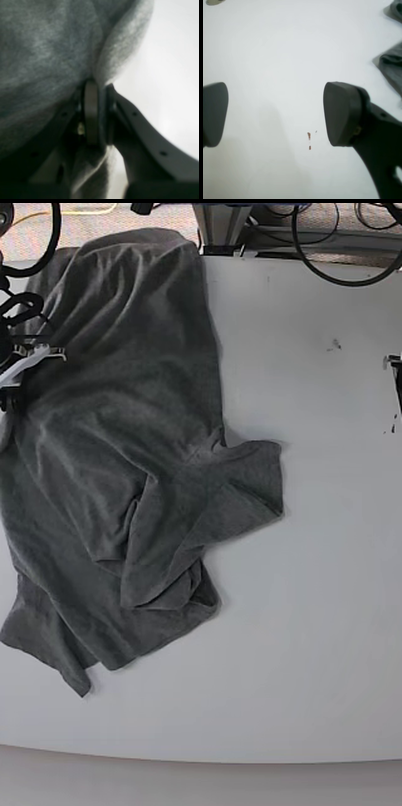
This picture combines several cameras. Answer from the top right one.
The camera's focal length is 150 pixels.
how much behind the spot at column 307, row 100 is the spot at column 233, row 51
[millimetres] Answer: about 73mm
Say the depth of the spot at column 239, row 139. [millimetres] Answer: about 191mm
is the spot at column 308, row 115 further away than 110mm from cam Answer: yep
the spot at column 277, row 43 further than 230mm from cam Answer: yep
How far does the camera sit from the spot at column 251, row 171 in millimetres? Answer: about 169mm
